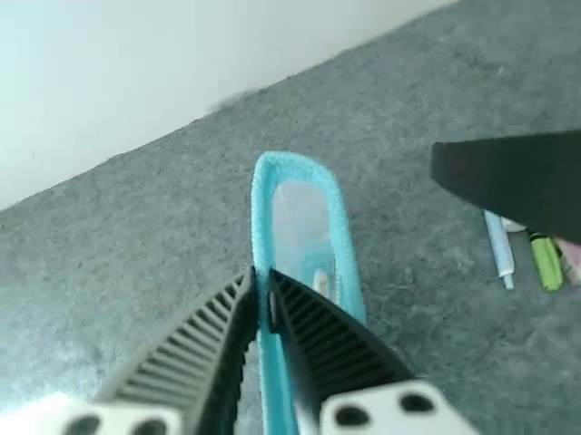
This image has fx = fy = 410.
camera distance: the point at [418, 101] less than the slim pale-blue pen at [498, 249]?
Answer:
no
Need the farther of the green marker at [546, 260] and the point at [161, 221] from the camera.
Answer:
The point at [161, 221] is further away.
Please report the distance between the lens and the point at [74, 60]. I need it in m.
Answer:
0.398 meters, roughly.
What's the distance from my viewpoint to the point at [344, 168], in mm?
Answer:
The depth is 407 millimeters.
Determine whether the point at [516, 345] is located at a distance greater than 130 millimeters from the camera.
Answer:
yes
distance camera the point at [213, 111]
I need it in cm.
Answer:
Depth: 49.7 centimeters.
